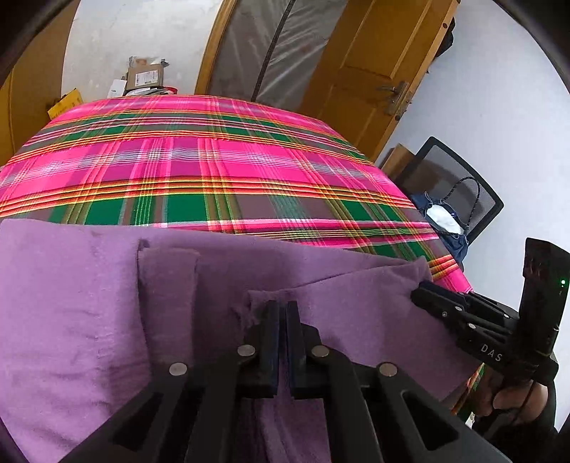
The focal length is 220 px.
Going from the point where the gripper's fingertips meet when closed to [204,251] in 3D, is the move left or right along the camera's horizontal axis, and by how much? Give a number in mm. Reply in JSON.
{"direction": "left", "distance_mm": 49}

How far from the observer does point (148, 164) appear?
0.613ft

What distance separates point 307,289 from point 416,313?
105 millimetres

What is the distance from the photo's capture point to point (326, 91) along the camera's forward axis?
1.14m

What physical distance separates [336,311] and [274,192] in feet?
0.44

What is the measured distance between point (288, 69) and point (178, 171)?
1680 millimetres

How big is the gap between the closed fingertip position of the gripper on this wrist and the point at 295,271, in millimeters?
27

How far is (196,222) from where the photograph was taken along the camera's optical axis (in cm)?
15.9

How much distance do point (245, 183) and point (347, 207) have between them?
0.12m

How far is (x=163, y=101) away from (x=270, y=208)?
1.329ft

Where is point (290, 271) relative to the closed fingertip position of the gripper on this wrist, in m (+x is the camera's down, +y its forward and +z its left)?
(-0.019, 0.016, -0.006)

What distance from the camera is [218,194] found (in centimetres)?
18.9

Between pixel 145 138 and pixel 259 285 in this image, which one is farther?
pixel 145 138

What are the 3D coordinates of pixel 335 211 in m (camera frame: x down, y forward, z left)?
(-0.041, 0.236, -0.059)

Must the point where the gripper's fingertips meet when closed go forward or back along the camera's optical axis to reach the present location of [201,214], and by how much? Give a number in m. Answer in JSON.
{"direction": "forward", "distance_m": 0.036}

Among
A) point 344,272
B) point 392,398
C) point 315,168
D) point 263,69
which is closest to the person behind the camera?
point 392,398

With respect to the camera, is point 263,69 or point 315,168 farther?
point 263,69

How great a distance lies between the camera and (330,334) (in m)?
0.13

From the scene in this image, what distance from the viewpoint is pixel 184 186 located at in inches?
7.17

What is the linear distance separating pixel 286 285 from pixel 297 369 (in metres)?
0.08

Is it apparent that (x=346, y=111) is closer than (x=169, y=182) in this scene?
No

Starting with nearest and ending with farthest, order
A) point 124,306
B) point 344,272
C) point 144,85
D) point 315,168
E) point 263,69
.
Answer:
point 124,306 → point 344,272 → point 315,168 → point 144,85 → point 263,69

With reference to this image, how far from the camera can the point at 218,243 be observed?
13.8 cm

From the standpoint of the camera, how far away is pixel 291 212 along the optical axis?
20.7cm

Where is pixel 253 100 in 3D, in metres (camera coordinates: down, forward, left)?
(-1.133, 1.381, 0.222)

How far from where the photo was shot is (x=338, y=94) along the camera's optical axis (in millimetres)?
1009

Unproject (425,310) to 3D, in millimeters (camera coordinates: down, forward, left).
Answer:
(57, 162, -131)
